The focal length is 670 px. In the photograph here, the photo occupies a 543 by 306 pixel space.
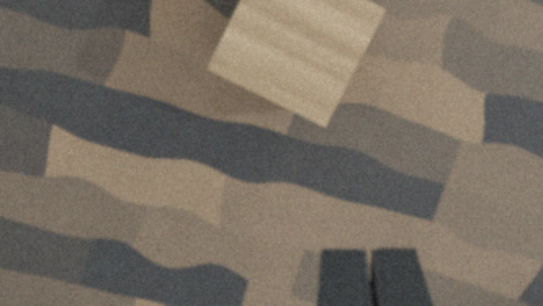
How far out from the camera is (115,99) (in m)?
0.251

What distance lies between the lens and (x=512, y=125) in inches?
9.97

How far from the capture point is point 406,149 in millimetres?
255

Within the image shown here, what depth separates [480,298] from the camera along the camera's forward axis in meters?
0.269

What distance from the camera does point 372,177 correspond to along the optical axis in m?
0.258

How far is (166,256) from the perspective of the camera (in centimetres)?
26.4

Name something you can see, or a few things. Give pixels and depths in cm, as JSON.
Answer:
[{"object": "cube", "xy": [295, 38], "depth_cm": 20.5}]

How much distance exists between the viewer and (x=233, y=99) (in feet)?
0.823

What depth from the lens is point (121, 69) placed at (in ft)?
0.815

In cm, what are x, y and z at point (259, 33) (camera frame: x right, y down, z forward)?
(-0.4, -3.7, 20.5)
